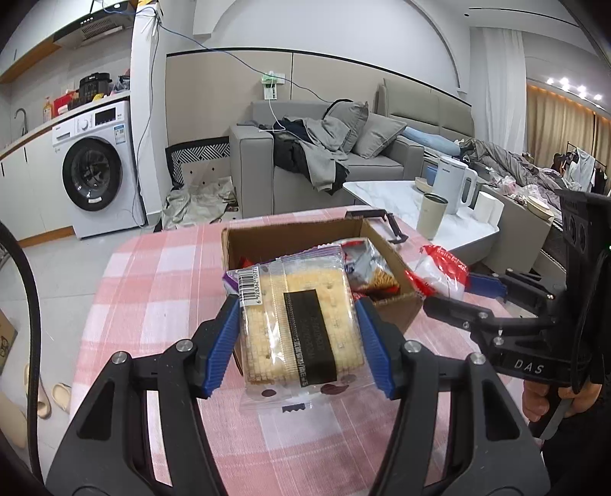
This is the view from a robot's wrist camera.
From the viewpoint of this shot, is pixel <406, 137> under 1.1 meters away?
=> Nope
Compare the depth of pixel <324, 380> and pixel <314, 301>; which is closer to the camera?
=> pixel <324, 380>
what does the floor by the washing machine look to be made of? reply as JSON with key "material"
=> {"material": "tile"}
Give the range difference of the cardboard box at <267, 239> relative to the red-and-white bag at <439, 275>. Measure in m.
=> 0.17
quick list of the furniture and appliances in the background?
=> washing machine, sofa, white table, bed, range hood
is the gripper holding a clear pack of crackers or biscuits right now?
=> Yes, it's between the blue pads of the gripper.
